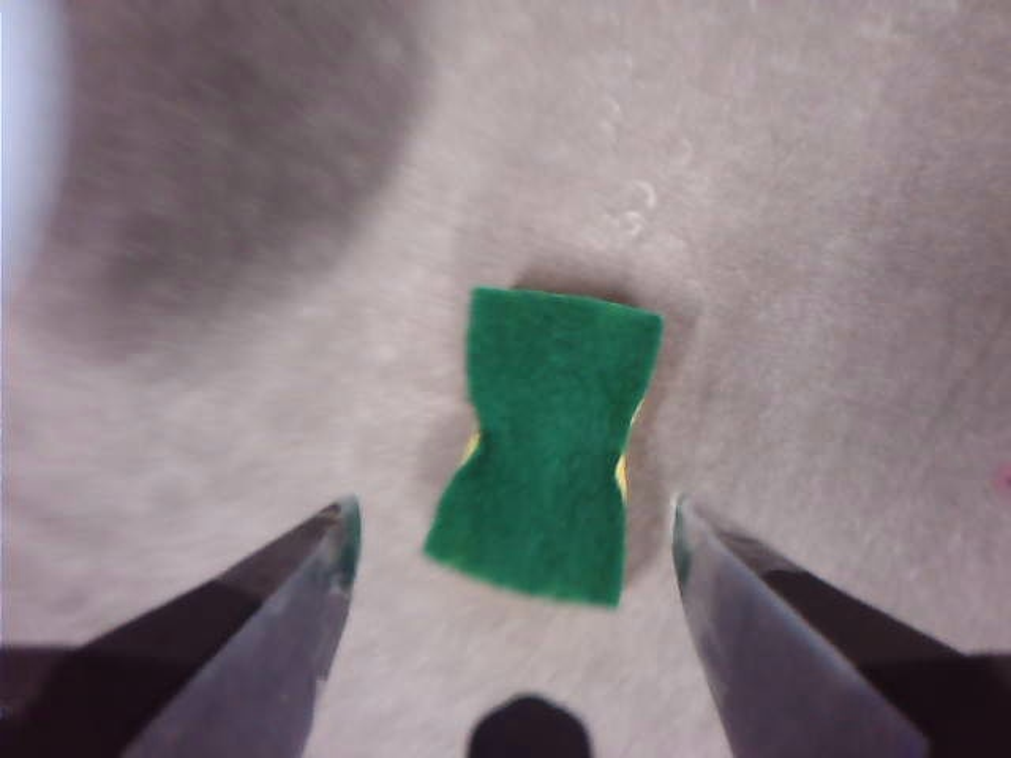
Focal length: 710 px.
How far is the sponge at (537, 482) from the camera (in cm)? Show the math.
Actual size ≈ 9.9 cm
Endpoints: (519, 593), (568, 296)
Size in the image = √((568 − 519)² + (593 − 296)²) = 301 px
Distance from the camera = focal length × actual size / size in the image = 710 × 9.9 / 301 = 23.4 cm
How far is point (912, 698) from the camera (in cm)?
6.8
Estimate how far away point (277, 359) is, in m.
0.293
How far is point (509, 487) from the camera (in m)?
0.238
